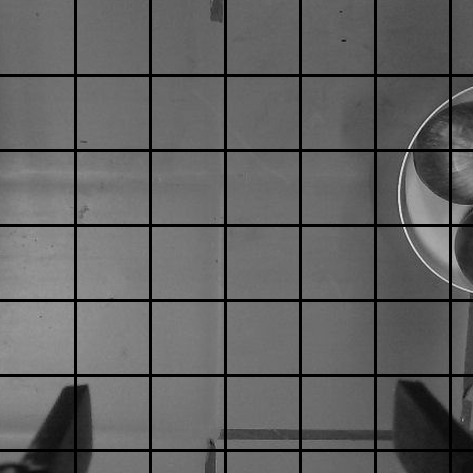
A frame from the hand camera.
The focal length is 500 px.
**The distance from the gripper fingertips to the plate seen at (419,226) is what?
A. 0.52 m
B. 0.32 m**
B

